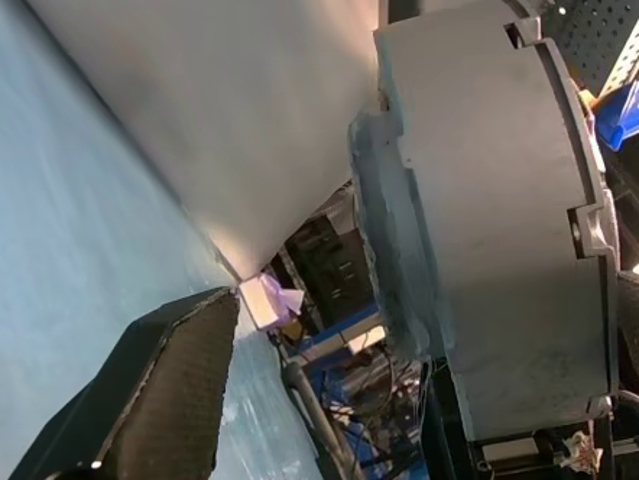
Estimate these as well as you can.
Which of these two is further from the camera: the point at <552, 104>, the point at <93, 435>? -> point at <552, 104>
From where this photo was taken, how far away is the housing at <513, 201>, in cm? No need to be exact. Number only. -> 9
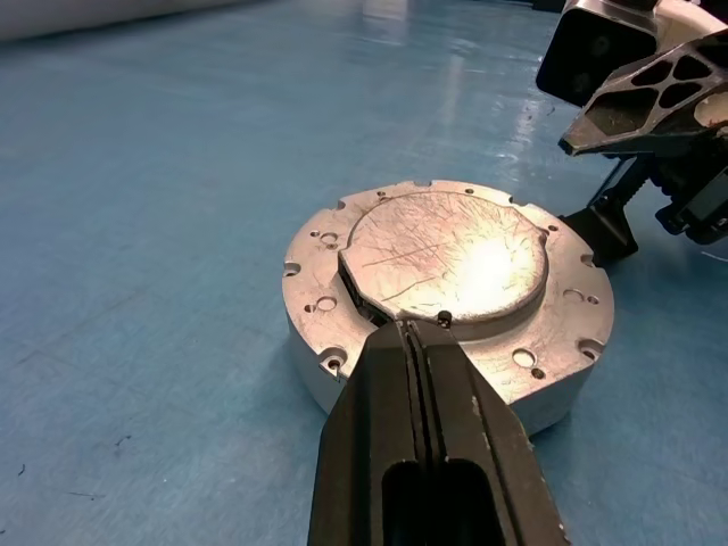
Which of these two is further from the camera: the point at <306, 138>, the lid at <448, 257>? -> point at <306, 138>
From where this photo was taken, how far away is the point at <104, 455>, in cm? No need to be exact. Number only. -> 12
